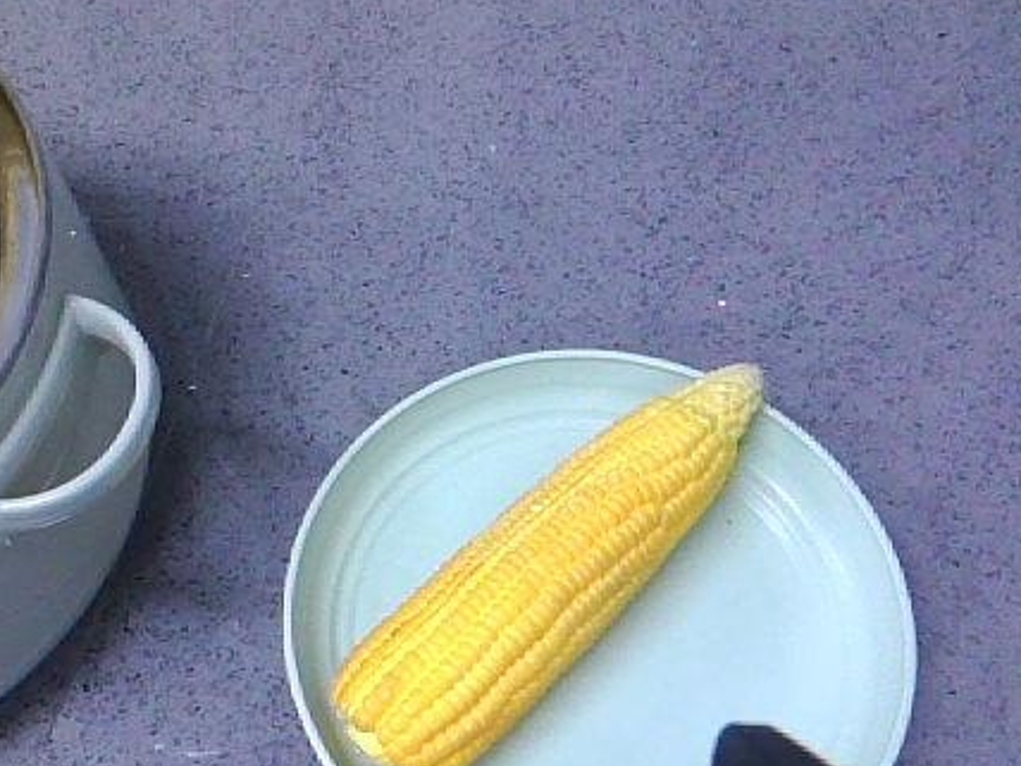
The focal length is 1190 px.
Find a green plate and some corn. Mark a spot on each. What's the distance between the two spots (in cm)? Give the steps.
Green plate: pixel (776, 619), depth ~ 38.9 cm
Corn: pixel (452, 669), depth ~ 35.2 cm
Offset across the image ~ 11.0 cm
Depth offset = 38.9 - 35.2 = 3.7 cm
Distance = sqrt(offset across the image**2 + depth offset**2) = sqrt(11.0**2 + 3.7**2) = 11.6 cm
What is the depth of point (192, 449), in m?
0.45
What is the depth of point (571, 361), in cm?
42.3
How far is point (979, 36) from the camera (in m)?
0.52
